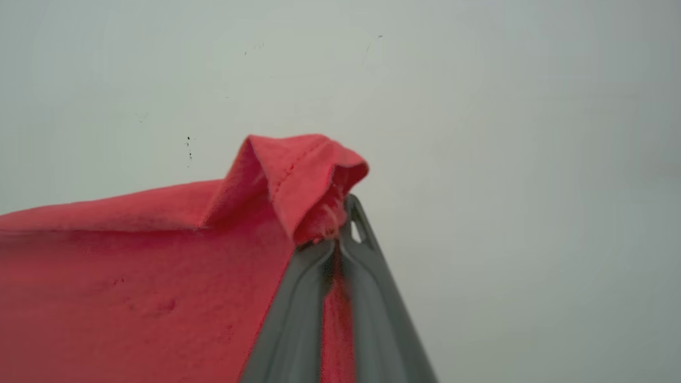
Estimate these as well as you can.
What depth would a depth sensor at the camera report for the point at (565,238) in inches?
approx. 16.2 inches
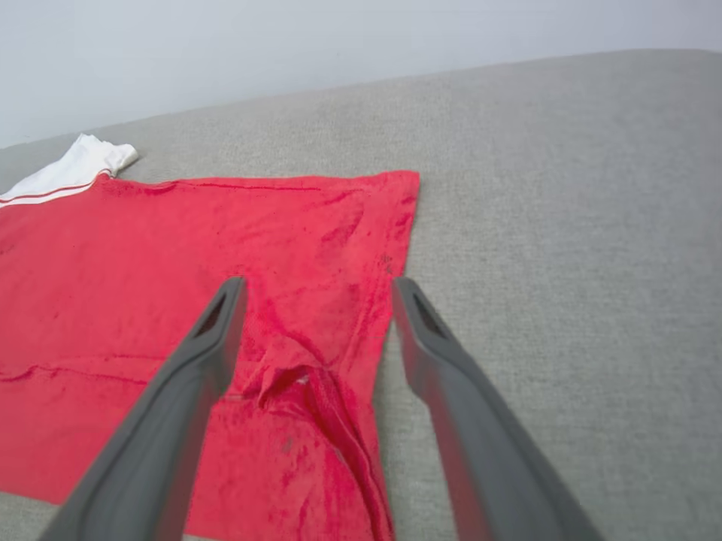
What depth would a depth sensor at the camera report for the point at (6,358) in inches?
approx. 8.6 inches
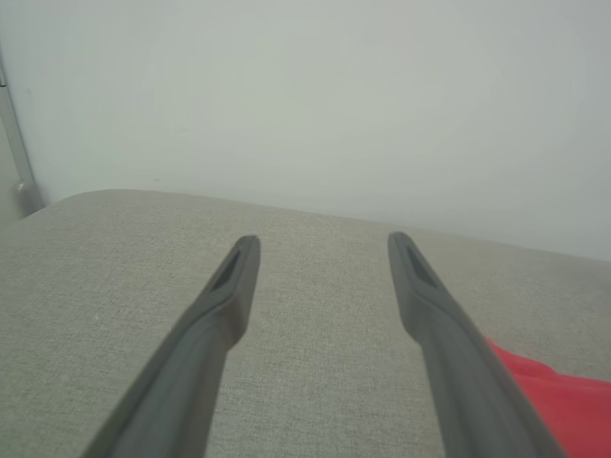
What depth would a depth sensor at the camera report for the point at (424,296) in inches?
approx. 3.0 inches
